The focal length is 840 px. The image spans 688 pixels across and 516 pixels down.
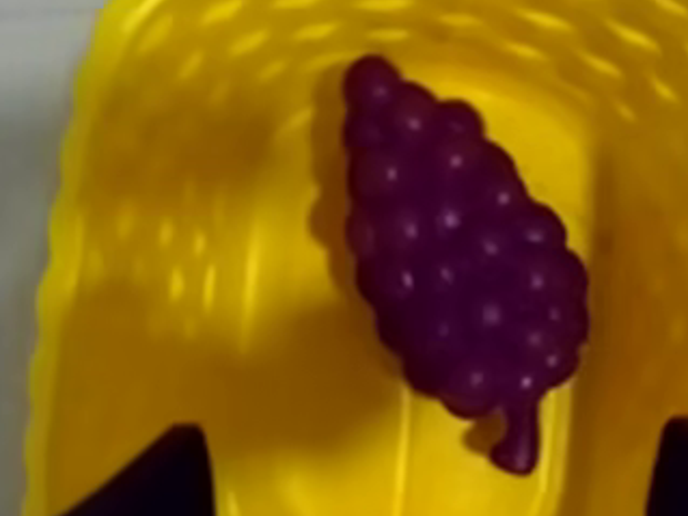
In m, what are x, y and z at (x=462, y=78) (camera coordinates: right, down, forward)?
(0.043, -0.065, 0.297)

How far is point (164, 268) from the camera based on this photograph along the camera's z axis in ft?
0.841

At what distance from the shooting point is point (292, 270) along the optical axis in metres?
0.300

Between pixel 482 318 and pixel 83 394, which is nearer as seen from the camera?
pixel 83 394

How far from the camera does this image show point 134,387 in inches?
9.45

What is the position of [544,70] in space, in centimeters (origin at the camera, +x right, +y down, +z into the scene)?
(6.9, -6.6, 28.0)

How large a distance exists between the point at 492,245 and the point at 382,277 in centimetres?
3.5

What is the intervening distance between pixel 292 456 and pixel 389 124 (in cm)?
12.2

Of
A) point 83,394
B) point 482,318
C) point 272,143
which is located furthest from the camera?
point 272,143

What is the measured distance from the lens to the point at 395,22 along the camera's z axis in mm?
267

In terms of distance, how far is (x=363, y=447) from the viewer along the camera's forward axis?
0.961ft

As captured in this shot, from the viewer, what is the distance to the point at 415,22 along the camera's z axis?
0.267 metres

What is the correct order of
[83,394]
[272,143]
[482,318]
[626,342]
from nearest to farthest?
[83,394] → [482,318] → [626,342] → [272,143]

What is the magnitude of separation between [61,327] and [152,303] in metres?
0.059

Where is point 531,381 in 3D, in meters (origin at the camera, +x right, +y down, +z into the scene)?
(0.059, 0.039, 0.257)

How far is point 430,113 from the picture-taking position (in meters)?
0.268

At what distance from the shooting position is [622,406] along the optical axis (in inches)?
10.75

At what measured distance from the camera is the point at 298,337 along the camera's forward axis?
0.298 meters

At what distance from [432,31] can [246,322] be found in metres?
0.121

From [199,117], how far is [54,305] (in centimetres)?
8.7

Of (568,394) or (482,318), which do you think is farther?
(568,394)

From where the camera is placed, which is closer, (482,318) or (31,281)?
(482,318)

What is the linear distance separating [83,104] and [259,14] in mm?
68
